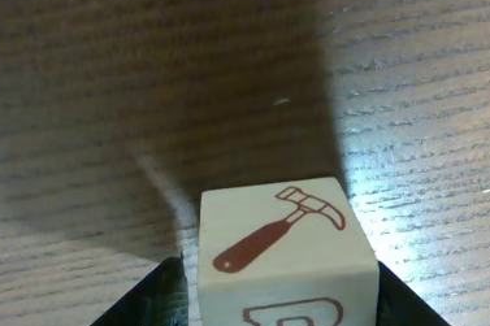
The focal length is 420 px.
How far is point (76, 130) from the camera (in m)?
0.084
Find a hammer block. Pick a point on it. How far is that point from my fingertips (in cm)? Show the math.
Where the fingertips would meet: pixel (268, 281), depth ≈ 9.5 cm
Hammer block: pixel (289, 273), depth ≈ 7.3 cm
Ahead = object depth - fingertip depth = 7.3 - 9.5 = -2.2 cm
Right of the fingertips ≈ 0.4 cm
Down from the fingertips ≈ -0.9 cm
Total distance = √(ahead² + right² + down²) = √((-2.2)² + 0.4² + (-0.9)²) = 2.4 cm
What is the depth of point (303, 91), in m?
0.087
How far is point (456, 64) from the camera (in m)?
0.089
